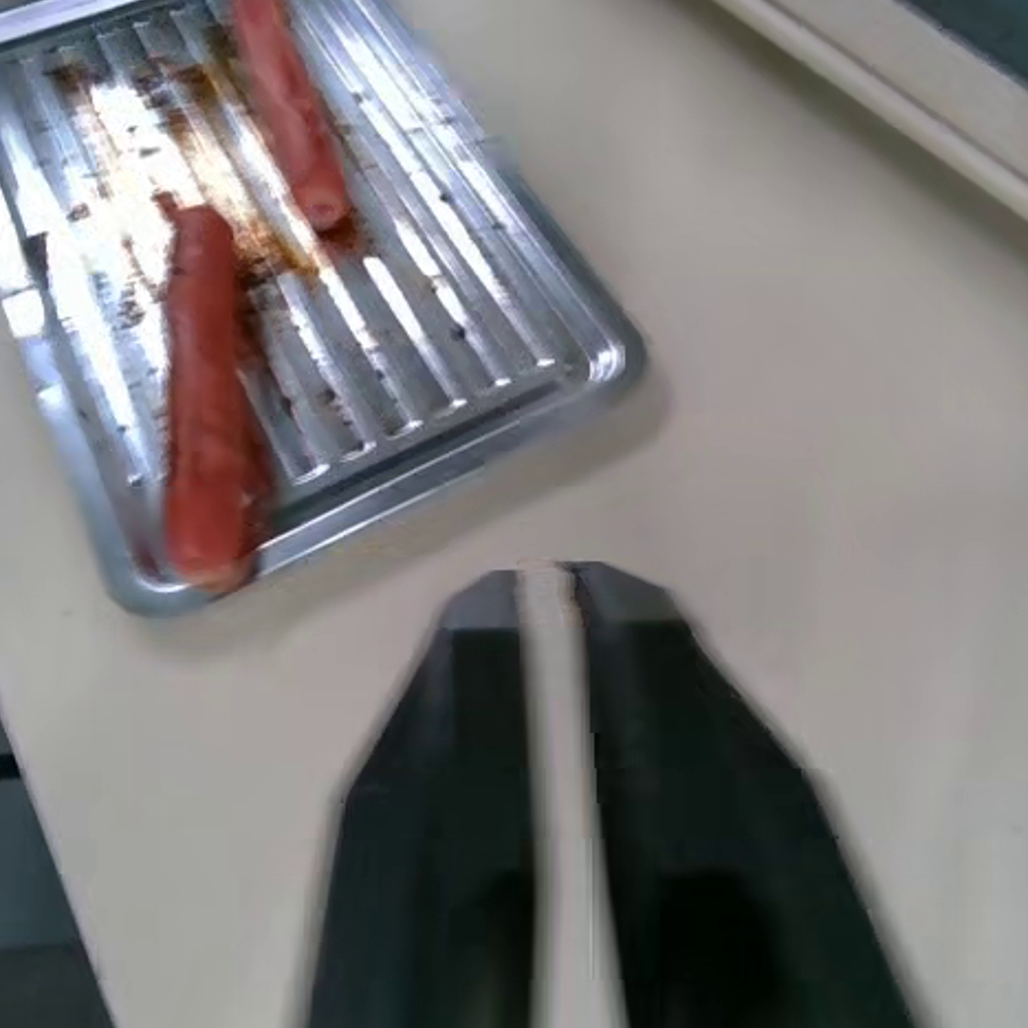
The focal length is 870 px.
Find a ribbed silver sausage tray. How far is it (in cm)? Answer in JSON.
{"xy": [447, 333], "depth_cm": 24.2}
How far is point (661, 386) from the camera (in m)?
0.231
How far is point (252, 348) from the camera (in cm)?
24.0
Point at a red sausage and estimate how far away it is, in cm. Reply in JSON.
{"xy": [282, 91], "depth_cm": 26.9}
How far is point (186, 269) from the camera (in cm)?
23.4
